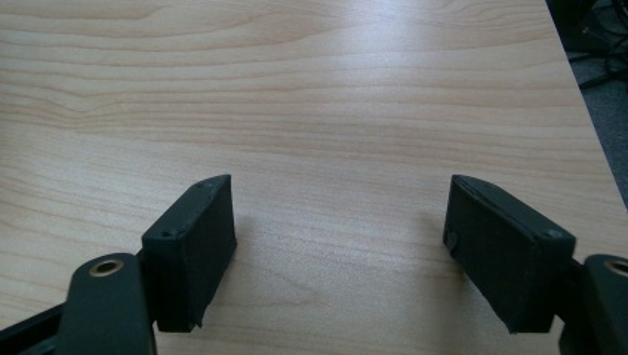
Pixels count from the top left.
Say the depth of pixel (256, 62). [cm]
14.7 centimeters
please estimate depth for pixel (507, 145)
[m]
0.125 meters
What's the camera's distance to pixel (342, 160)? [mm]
121 millimeters
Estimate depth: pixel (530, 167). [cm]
12.0 centimeters
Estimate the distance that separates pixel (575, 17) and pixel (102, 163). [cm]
156.7 centimeters
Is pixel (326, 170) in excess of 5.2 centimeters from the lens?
Yes
